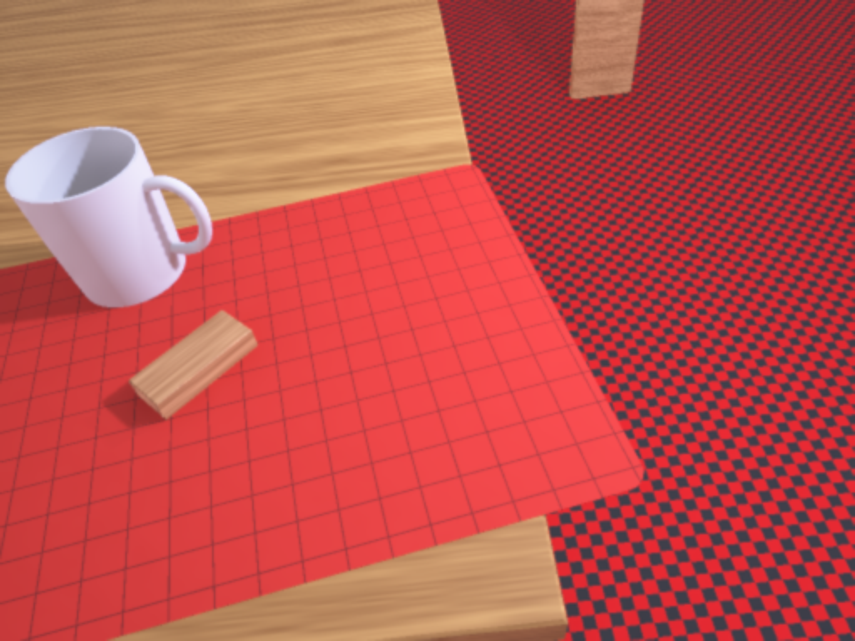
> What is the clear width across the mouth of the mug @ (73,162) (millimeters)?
91 mm
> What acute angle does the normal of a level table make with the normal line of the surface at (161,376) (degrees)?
0°
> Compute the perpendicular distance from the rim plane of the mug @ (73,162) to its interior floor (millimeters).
106 mm
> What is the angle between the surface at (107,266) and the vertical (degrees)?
3°
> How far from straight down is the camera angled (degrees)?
43°
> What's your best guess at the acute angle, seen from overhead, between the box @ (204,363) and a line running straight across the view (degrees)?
50°
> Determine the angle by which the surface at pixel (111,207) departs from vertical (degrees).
1°
